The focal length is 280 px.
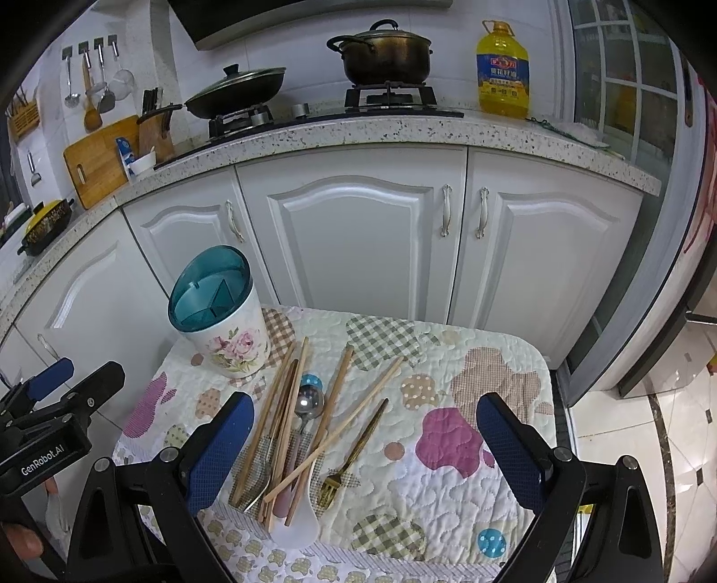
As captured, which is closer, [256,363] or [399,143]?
[256,363]

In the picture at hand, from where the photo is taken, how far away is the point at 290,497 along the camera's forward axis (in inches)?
9.01

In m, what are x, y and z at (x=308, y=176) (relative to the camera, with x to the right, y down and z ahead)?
(-0.099, -0.264, 0.460)

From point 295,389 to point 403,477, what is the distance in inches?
6.29

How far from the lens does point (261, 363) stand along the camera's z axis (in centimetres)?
35.9

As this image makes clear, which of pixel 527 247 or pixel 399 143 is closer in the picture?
pixel 399 143

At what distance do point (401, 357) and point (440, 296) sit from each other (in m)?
0.33

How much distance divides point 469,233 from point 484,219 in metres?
0.05

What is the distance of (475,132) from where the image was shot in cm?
33.5

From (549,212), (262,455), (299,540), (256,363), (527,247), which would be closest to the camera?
(299,540)

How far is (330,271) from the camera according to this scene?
622 millimetres

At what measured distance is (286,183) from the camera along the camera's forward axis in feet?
1.56

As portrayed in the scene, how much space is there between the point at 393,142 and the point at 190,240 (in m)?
0.55

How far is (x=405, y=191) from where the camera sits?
1.510 feet

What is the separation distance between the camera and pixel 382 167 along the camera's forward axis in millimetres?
430

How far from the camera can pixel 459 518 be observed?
20.5 centimetres

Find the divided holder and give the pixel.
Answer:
(220,314)

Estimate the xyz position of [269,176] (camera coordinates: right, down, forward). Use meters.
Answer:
(-0.177, -0.274, 0.465)
